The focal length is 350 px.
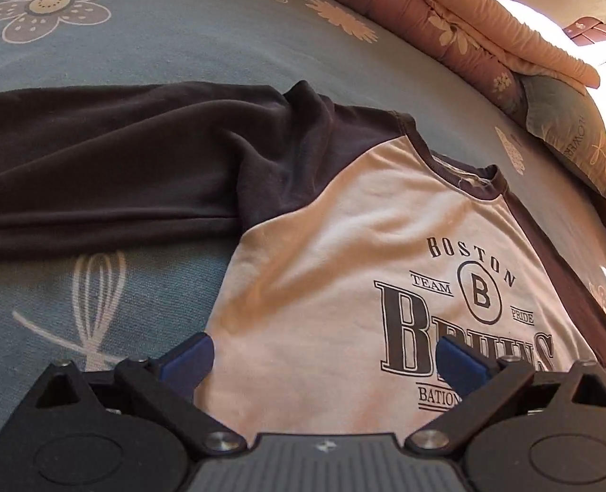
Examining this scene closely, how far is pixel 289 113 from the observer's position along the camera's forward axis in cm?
28.6

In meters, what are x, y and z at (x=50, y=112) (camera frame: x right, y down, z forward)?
(-0.168, -0.089, 0.179)

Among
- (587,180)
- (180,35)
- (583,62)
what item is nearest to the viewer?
(180,35)

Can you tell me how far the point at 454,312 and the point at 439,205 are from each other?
0.386 feet

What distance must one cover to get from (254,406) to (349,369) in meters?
0.061

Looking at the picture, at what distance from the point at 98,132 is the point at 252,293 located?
14.0 cm

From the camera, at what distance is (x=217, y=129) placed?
0.229m

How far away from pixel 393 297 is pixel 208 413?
145mm

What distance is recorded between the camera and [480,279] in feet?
0.964

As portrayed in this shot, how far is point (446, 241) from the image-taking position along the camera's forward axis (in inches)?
11.94

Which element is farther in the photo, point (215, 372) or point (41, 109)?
point (41, 109)

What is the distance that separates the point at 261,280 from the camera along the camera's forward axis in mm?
185

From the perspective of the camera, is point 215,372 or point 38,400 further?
point 215,372

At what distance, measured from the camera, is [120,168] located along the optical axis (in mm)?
181

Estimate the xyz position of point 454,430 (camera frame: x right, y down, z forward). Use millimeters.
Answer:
(30, 37, 60)

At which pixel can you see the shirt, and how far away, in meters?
(329, 266), 0.221 meters

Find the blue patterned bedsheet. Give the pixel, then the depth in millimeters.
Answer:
[139,29], 281 millimeters

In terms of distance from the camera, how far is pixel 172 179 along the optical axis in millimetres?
202

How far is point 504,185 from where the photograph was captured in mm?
409
